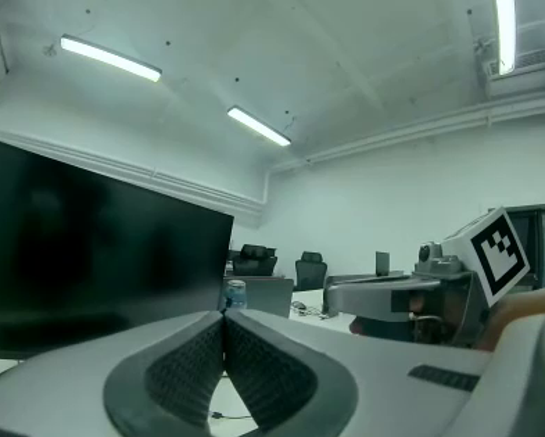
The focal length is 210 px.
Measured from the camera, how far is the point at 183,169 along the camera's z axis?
3.344 meters

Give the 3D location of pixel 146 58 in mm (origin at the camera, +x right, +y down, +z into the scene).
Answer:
(-1597, -2212, 2061)

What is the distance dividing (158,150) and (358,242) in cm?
356.9

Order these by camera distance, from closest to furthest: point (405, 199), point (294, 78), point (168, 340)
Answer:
1. point (168, 340)
2. point (294, 78)
3. point (405, 199)

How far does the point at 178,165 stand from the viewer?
327.1 cm

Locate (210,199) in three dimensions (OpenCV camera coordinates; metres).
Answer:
(-1.149, -0.363, 3.768)

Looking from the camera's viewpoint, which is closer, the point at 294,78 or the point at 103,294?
the point at 103,294

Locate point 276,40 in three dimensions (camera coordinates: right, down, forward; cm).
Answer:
(16.2, -211.0, 208.7)

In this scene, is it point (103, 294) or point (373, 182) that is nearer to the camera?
point (103, 294)

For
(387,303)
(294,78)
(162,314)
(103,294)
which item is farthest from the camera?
(294,78)

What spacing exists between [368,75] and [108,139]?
3.861m

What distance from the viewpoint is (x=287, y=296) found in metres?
0.940

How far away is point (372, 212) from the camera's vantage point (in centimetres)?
330.3

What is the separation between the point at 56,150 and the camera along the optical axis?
183.2 centimetres

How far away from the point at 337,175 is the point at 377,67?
1.851 m

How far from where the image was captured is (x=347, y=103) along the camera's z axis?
3.083 metres

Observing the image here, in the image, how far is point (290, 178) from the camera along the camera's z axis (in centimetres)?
438.7

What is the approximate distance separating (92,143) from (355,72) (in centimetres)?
388.0

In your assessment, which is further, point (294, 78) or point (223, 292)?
point (294, 78)

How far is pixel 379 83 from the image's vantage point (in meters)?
2.614

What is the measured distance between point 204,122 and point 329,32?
2.552m

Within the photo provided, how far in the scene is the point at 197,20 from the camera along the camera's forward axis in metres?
1.703

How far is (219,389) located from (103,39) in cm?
356.7
